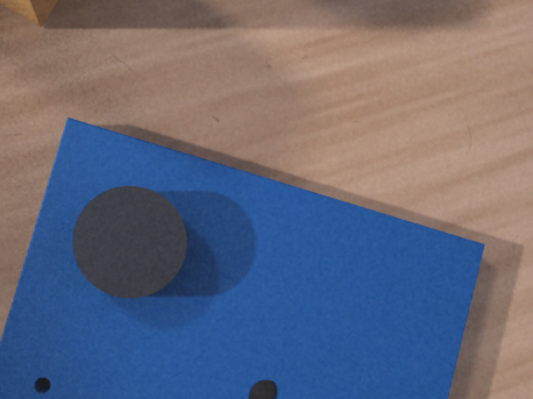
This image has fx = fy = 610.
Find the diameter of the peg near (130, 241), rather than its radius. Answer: 29 millimeters
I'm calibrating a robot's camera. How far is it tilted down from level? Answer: 76 degrees
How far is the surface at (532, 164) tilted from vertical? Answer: 90 degrees
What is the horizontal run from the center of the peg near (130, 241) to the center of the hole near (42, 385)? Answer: 45 millimeters
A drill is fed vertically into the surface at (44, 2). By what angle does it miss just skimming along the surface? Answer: 0 degrees
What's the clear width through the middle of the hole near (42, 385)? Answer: 4 millimeters
